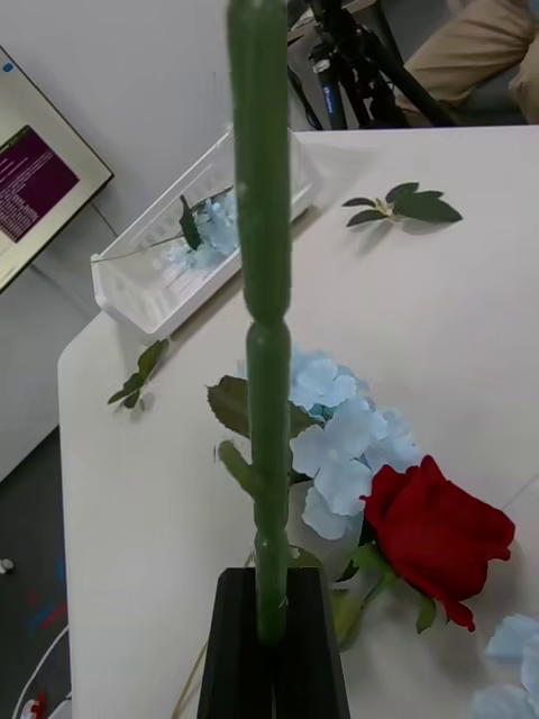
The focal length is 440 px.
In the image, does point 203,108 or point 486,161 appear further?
point 203,108

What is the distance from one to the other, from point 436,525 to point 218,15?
2.504 meters

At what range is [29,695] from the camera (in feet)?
4.761

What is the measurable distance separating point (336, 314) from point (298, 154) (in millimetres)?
278

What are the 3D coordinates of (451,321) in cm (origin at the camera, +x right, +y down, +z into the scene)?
(16.5, -3.4, 38.5)

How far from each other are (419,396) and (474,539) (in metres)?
0.147

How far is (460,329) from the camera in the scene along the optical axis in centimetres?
37.4

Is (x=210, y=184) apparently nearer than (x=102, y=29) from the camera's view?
Yes

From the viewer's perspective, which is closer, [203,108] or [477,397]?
[477,397]

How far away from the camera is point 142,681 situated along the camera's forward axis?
1.159 feet

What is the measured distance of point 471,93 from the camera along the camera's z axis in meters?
1.258

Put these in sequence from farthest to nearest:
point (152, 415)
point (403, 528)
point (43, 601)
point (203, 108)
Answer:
point (203, 108), point (43, 601), point (152, 415), point (403, 528)

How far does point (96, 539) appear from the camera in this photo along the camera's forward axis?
502 millimetres

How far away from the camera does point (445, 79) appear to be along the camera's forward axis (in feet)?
4.117

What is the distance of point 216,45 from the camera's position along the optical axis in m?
2.104

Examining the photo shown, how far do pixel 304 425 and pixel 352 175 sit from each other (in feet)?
1.729

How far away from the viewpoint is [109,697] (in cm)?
36.2

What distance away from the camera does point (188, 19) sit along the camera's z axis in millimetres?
2003

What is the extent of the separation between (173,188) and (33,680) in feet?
5.494

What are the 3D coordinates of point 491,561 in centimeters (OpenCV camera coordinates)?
(13.5, 11.9, 25.9)

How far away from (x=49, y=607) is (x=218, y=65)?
251.4 cm

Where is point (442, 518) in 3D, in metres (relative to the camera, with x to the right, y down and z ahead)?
(0.096, 0.084, 0.235)

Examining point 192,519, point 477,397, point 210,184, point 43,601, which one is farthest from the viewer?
point 43,601
